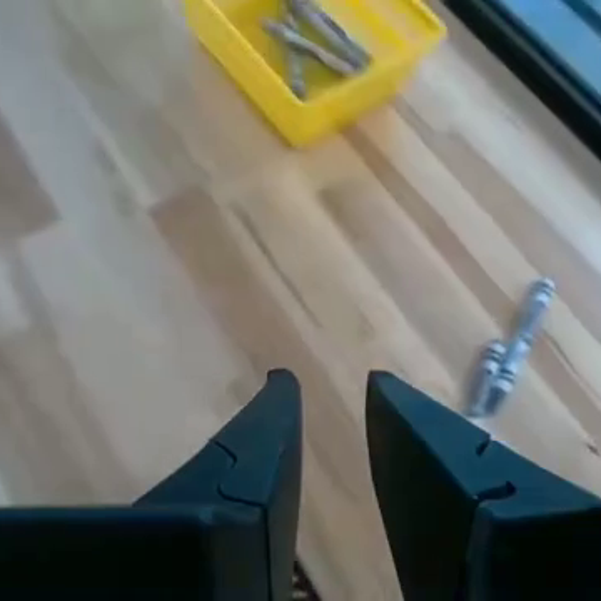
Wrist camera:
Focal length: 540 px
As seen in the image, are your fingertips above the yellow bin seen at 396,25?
No.

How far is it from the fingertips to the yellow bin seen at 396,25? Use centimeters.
31.2 centimeters, roughly.

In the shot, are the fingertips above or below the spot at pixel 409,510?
The fingertips appear above the spot at pixel 409,510 in the shot.

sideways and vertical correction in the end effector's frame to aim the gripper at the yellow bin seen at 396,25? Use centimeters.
You'd move 5.7 centimeters to the right and 10.0 centimeters up.

